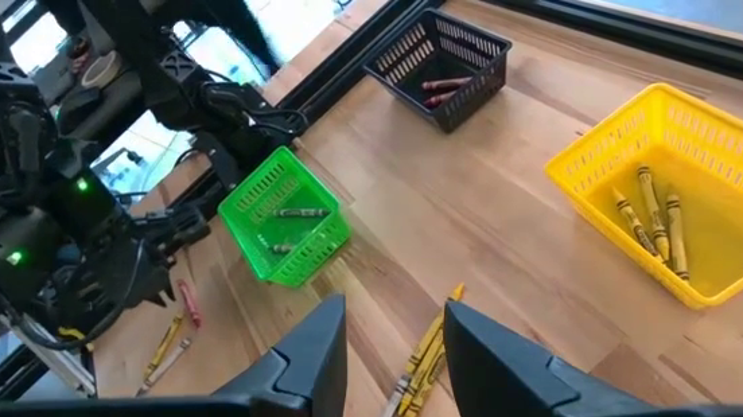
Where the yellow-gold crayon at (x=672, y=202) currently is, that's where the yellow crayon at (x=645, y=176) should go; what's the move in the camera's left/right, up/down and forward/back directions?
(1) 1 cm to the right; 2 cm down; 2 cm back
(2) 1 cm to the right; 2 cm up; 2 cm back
1
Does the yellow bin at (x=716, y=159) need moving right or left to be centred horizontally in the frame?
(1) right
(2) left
2
